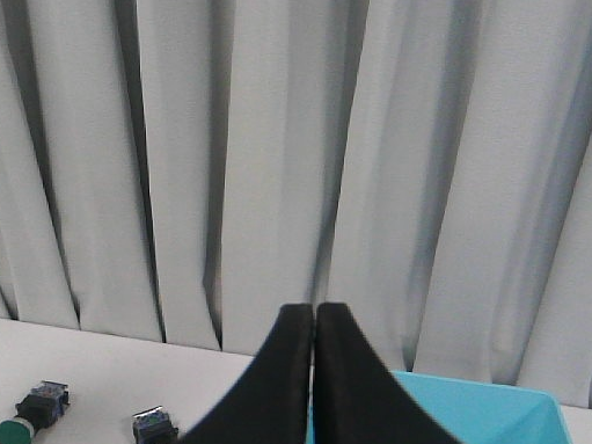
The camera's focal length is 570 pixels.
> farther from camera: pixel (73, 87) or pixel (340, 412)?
Pixel (73, 87).
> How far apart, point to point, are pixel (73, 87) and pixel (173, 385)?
14.2 inches.
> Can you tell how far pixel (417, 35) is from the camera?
20.7 inches.
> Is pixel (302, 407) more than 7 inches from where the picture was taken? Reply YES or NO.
NO.
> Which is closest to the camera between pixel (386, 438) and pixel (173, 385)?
Pixel (386, 438).
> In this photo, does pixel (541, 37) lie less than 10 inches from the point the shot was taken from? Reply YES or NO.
NO.
